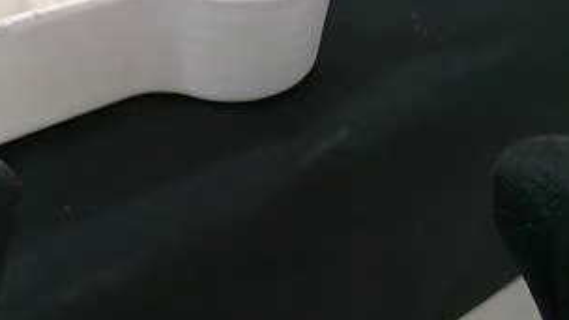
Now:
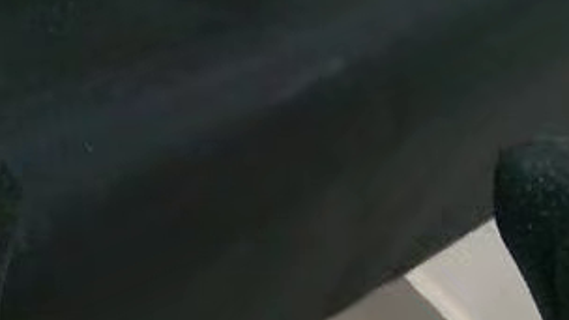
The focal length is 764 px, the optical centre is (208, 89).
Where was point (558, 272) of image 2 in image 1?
on the gripper
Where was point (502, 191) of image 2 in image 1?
on the gripper
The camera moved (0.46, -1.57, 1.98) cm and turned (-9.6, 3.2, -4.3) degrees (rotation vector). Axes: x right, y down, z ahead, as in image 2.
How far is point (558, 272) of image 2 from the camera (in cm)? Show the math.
Match in image 1: it moves with the camera, so can't triangulate
Depth by eye ≈ 8.6 cm
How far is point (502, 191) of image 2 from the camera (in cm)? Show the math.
Match in image 1: it moves with the camera, so can't triangulate
Depth by eye ≈ 9.9 cm
